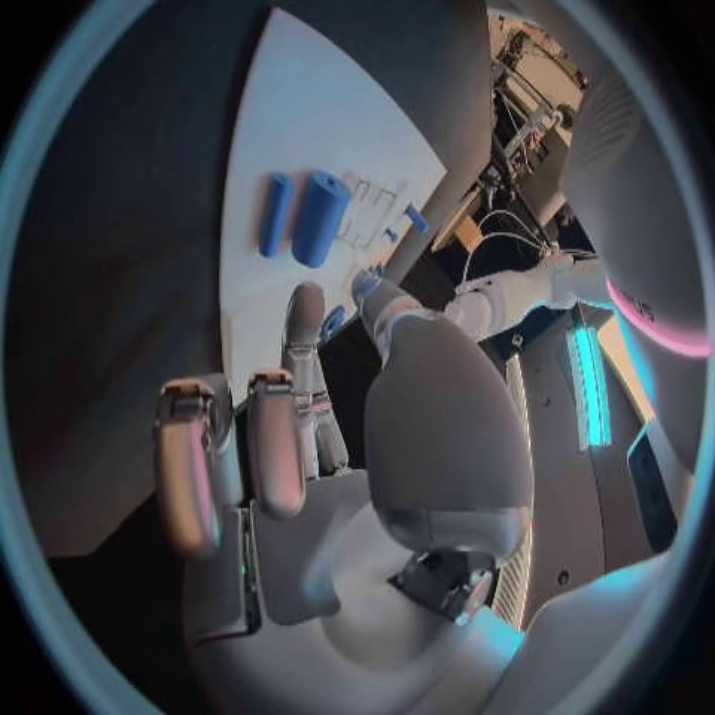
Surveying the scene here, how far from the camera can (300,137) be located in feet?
0.311

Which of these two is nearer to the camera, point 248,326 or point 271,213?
point 271,213

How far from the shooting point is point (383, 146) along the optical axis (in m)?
0.152

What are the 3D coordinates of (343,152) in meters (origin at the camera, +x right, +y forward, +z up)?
(-0.008, 0.128, 0.130)

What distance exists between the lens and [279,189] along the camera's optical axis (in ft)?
0.323

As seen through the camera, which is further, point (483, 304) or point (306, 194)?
point (483, 304)

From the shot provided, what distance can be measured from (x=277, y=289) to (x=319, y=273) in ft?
0.208

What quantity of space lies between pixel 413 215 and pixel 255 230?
0.250 m

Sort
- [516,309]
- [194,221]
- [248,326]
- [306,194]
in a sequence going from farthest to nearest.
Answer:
[516,309] > [248,326] > [306,194] > [194,221]

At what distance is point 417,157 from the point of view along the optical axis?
0.672 ft

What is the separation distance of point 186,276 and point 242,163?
0.067 m

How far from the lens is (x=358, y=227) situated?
20.2 cm

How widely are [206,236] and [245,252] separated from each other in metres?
0.035

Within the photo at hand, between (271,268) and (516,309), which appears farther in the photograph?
(516,309)

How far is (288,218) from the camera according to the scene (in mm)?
137

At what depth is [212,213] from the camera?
0.088 m

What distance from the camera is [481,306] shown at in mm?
399

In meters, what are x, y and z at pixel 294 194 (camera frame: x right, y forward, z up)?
(-0.044, 0.126, 0.096)

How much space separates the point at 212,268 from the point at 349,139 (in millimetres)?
128

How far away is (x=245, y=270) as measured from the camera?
14.0 cm

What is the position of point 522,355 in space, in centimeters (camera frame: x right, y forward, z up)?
(249.5, 236.1, 1.5)

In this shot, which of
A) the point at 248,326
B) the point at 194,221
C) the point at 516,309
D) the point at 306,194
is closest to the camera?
the point at 194,221

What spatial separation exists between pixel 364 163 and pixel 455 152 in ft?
0.869
